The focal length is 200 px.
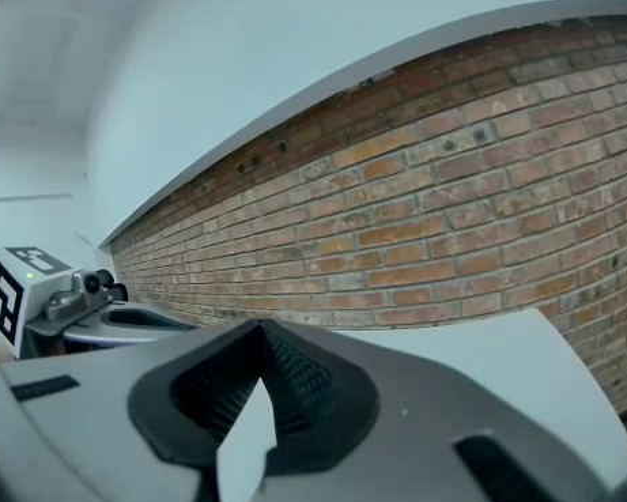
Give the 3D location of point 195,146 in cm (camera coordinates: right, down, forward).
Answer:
(-40.8, -36.8, 58.4)

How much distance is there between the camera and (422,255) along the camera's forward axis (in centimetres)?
53.0

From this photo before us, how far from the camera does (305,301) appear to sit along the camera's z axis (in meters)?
0.703

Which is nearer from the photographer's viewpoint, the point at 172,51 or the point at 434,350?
the point at 434,350

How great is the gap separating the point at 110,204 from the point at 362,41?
6.125 feet

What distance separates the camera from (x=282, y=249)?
698mm

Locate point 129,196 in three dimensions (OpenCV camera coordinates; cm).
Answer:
(-109.4, -30.4, 89.8)

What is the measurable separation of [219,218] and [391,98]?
0.746 meters

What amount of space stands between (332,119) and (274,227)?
396 mm

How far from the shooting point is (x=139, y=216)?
3.758 feet

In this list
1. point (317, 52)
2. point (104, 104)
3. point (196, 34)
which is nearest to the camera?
point (317, 52)

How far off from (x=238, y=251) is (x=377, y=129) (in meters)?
0.642

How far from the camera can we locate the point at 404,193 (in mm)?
514

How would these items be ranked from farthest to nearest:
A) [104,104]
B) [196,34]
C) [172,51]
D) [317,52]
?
[104,104] > [172,51] > [196,34] > [317,52]

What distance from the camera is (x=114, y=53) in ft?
2.453

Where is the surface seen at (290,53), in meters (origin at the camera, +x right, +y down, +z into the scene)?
(-0.033, -0.499, 0.385)

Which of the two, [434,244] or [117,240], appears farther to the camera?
[117,240]

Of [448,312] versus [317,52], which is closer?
[317,52]

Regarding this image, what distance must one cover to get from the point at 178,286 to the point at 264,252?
0.719 metres

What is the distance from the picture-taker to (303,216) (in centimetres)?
64.1

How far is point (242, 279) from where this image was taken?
805mm

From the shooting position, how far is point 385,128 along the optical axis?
0.488m

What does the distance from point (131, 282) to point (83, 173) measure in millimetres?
1599
